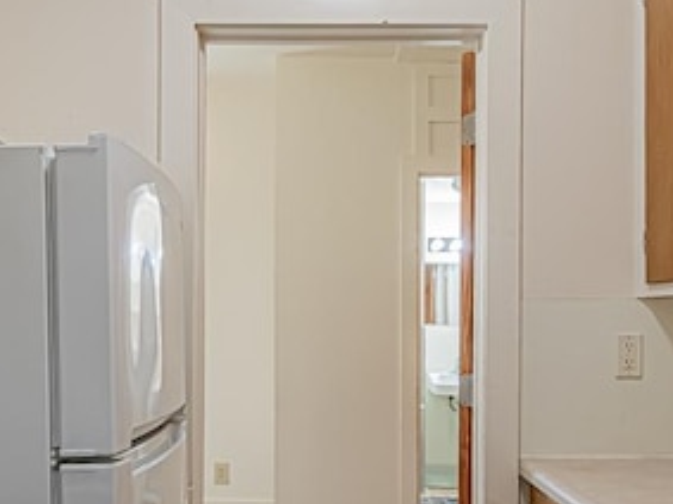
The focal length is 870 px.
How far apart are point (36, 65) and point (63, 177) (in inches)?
39.6

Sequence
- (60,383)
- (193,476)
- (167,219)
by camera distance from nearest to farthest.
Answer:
(60,383)
(167,219)
(193,476)

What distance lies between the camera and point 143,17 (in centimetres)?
226

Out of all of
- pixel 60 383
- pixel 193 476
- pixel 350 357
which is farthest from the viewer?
pixel 350 357

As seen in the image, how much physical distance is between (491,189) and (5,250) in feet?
4.18

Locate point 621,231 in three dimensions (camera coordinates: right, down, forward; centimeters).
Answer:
(73, -5, 224)

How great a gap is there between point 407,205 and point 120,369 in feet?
10.4

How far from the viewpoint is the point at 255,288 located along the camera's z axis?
509 centimetres

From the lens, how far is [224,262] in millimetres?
5102

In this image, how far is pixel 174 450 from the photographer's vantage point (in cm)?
171

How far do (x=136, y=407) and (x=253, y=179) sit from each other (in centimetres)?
372

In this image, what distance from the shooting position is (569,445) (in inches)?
86.3

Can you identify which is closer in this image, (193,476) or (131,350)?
(131,350)

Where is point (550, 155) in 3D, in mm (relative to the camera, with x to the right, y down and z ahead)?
(546, -241, 2248)

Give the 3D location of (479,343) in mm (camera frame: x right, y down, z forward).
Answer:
(373, 242, 2260)

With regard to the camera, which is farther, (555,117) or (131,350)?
(555,117)

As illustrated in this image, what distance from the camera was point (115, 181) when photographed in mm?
1402

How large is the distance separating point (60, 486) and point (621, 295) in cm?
149

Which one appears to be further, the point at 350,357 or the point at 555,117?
the point at 350,357

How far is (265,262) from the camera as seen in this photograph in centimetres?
512

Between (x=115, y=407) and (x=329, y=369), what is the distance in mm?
3089

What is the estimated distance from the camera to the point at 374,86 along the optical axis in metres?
4.48

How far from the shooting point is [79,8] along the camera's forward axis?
7.44 ft
